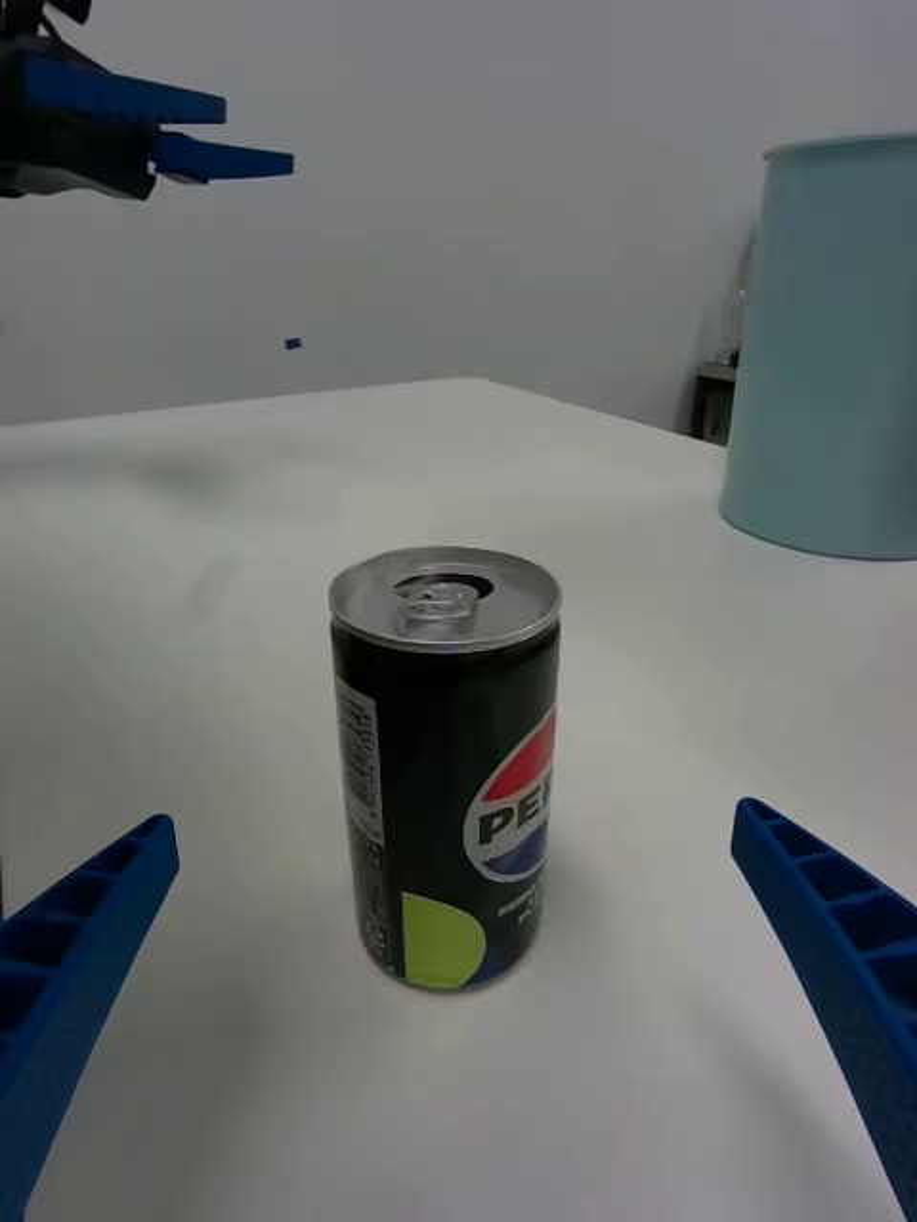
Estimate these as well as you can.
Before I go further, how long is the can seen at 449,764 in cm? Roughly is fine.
11 cm

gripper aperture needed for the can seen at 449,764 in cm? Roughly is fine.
5 cm

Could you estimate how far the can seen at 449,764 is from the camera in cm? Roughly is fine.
16 cm

